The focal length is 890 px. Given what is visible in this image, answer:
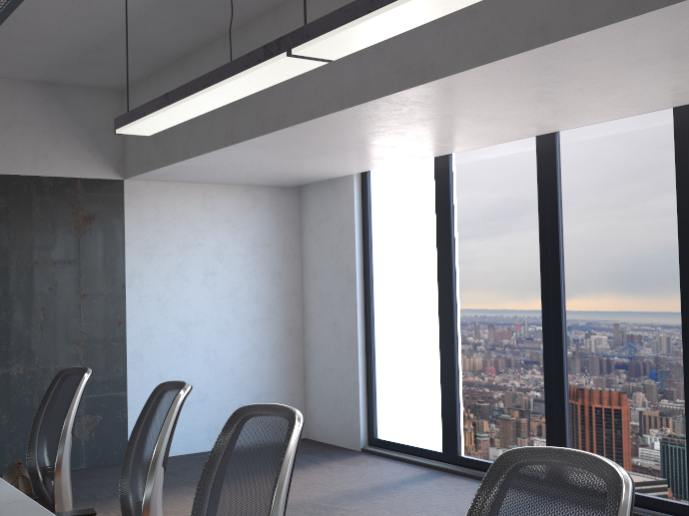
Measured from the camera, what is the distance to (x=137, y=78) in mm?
7565

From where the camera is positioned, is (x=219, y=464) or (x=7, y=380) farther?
(x=7, y=380)

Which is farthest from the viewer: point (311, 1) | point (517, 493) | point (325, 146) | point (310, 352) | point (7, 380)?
point (310, 352)

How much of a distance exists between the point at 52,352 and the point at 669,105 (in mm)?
5292

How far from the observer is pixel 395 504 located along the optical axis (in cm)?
617

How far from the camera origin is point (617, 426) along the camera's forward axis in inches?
232

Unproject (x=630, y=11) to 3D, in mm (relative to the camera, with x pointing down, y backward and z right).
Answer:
(-961, -3453, 1115)

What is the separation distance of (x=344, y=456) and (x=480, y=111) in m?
3.87

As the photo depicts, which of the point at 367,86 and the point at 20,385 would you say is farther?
the point at 20,385

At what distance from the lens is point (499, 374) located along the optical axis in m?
6.81

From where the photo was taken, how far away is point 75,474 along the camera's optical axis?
744cm

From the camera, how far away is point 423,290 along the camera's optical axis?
7563 millimetres

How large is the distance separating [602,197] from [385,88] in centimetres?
203

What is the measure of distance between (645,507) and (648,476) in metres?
0.20

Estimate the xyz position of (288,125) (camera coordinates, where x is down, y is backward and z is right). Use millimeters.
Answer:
(-842, -5606, -358)

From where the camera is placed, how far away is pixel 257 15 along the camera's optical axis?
5909 mm

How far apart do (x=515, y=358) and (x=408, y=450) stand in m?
1.57

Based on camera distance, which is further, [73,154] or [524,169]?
[73,154]

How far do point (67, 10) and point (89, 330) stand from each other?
10.1 ft

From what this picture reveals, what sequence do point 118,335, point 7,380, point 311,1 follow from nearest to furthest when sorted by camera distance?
point 311,1 < point 7,380 < point 118,335

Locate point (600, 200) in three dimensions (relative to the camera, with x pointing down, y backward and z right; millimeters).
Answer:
(-393, -6012, 1735)

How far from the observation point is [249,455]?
103 inches

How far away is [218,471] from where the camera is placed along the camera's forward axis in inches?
108
